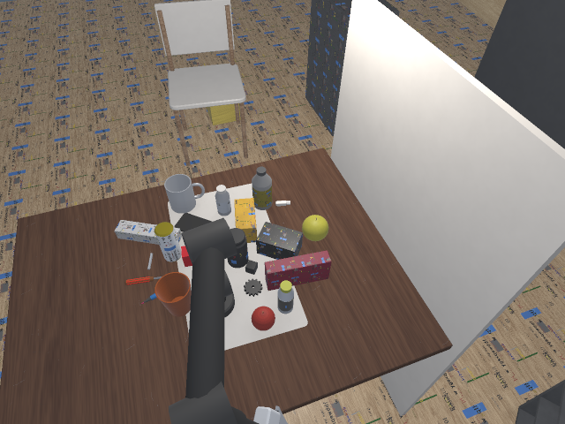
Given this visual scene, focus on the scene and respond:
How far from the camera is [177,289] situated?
1080 mm

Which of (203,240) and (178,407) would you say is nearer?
(178,407)

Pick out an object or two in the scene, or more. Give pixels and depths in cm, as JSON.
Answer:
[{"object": "bottle", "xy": [222, 200], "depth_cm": 124.3}, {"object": "mug", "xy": [183, 198], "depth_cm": 125.4}, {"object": "jar", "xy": [241, 249], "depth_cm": 109.8}, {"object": "can", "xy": [168, 241], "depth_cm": 110.0}]

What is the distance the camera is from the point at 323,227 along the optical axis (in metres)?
1.19

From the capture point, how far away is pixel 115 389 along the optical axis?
3.088ft

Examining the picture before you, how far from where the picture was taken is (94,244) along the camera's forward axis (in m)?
1.22

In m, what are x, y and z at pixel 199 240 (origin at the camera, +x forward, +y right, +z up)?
(0.698, -0.147, -0.051)

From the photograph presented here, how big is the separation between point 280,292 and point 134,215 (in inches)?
23.45

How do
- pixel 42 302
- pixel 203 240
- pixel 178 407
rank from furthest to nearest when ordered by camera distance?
pixel 42 302
pixel 203 240
pixel 178 407

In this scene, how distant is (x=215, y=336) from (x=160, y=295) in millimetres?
457

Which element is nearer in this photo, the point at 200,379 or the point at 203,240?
the point at 200,379

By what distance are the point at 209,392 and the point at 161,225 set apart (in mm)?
620

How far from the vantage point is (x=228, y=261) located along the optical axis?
1.17 meters

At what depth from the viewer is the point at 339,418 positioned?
5.206 ft

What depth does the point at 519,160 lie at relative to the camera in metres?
0.73

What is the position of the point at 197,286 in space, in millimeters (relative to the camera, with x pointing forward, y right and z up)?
(663, -145, -127)

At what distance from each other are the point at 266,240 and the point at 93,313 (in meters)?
0.51

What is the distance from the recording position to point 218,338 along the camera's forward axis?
2.042ft
